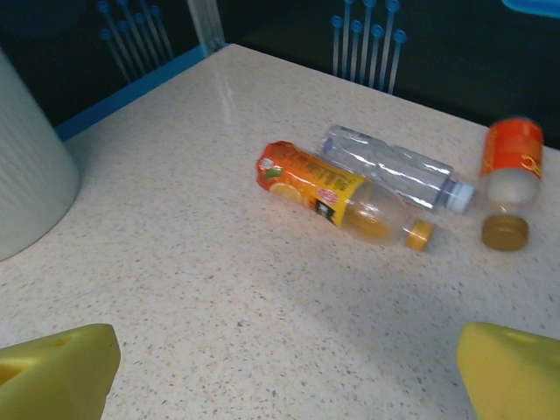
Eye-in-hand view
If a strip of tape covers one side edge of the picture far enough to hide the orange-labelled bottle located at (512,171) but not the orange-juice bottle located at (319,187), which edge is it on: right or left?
right

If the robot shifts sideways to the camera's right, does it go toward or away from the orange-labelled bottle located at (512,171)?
toward

